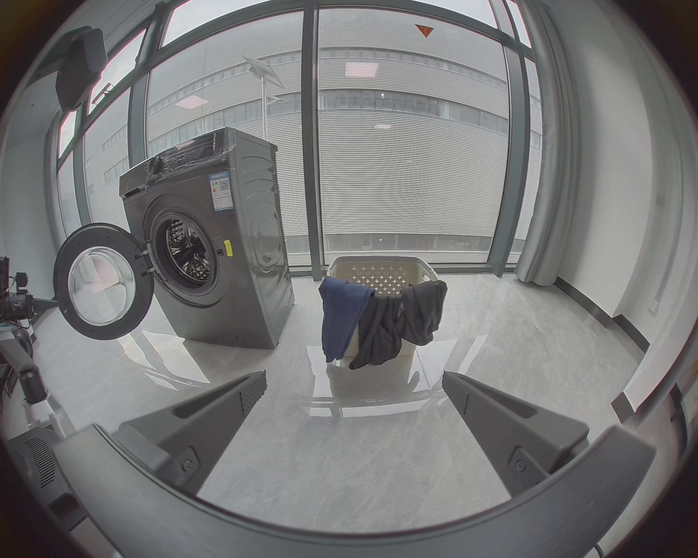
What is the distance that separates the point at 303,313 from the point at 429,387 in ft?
2.36

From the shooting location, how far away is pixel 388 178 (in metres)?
1.16

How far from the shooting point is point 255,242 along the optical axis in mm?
607

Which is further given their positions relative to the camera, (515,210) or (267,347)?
(515,210)

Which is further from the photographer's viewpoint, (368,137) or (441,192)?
(441,192)

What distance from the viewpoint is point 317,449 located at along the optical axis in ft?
1.43

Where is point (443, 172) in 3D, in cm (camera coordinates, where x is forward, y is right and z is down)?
(113.3, 65.7, -74.7)

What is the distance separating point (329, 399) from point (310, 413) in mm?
84

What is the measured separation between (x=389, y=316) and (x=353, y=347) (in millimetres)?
203

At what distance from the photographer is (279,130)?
0.96 meters

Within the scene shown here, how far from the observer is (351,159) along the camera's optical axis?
1099 mm

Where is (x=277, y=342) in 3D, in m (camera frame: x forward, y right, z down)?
(0.790, -0.320, 0.286)

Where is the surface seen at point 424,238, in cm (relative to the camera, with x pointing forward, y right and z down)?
(137.2, 57.3, -30.5)

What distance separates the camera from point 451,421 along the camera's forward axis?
1.579 ft

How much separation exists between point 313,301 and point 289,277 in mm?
215

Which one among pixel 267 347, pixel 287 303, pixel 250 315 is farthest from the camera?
pixel 287 303

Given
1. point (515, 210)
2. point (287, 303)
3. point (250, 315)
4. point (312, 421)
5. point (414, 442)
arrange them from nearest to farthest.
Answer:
point (414, 442), point (312, 421), point (250, 315), point (287, 303), point (515, 210)

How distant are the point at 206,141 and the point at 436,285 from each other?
804 millimetres

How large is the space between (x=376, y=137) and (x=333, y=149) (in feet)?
0.95

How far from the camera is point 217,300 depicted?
0.64 m

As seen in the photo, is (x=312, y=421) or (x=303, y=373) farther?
(x=303, y=373)

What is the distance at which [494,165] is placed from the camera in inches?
42.65

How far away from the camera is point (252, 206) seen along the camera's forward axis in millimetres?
570
